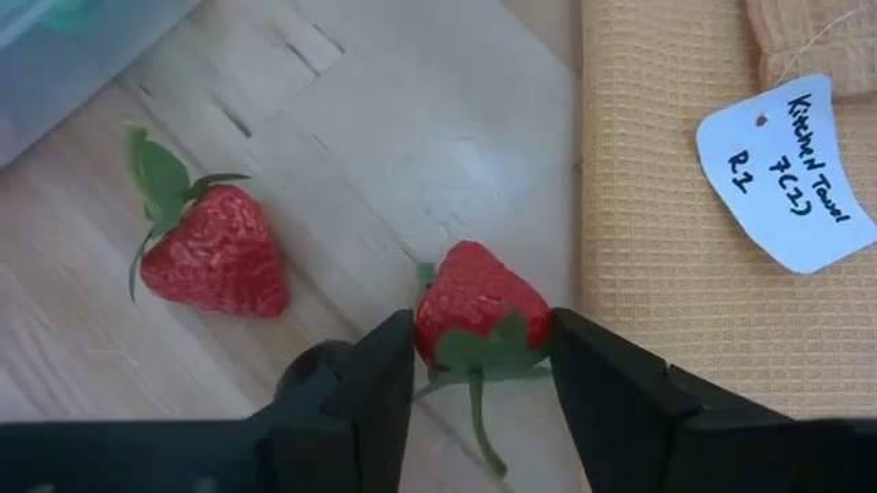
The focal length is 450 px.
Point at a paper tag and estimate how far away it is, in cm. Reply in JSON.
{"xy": [796, 170], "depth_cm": 12.0}
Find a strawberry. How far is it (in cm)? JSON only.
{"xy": [478, 304], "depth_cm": 9.7}
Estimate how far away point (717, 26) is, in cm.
12.4
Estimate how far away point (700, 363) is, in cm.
11.5
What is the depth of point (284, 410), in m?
0.060
